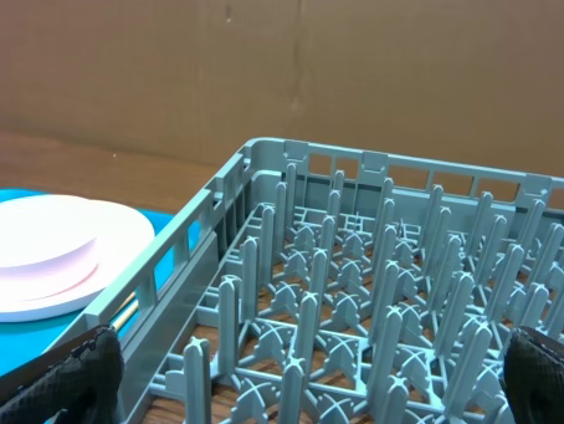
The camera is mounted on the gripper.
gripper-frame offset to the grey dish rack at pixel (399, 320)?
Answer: You'd move 0.051 metres to the right, 0.092 metres down and 0.115 metres forward.
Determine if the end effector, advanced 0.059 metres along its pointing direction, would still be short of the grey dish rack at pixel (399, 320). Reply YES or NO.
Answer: YES.
